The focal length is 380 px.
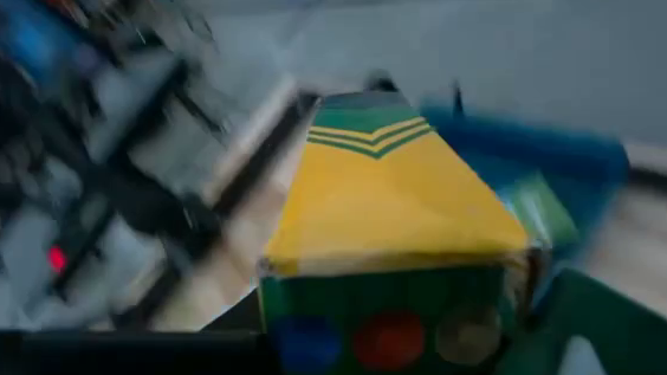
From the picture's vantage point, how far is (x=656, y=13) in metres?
1.477

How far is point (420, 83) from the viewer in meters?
1.969

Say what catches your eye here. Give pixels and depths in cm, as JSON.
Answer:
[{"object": "yellow-green box", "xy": [390, 227], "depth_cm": 5.4}]

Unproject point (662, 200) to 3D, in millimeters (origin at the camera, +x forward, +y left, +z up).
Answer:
(380, -322, -13)

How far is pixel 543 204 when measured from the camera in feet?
1.348

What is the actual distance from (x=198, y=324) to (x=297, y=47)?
2.609m

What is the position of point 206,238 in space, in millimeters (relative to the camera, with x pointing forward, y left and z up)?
(738, 246, -98)

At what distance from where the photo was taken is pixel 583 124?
4.554ft

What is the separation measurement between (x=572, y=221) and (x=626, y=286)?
72 millimetres

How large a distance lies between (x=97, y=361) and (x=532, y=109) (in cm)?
173.7

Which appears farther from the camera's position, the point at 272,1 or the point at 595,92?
the point at 272,1

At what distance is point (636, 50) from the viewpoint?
1437 mm

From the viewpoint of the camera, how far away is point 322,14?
116.30 inches

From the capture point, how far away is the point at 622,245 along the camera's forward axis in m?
0.378

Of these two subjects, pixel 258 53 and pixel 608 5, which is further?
pixel 258 53

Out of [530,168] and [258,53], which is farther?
[258,53]

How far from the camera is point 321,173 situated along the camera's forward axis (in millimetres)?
72

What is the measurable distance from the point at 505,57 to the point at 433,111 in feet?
4.839
